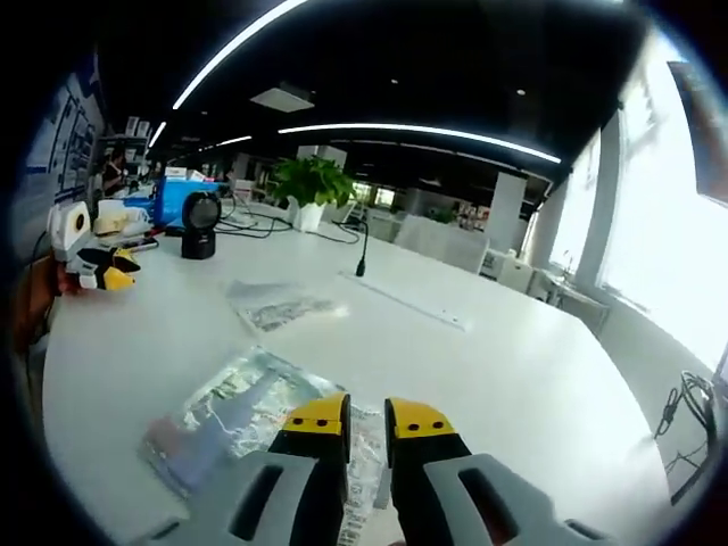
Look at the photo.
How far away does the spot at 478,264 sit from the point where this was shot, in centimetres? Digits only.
100.7
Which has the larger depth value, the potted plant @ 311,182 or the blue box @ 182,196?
potted plant
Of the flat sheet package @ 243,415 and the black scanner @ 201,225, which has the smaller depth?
flat sheet package
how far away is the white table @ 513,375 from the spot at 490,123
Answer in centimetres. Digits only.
375.7
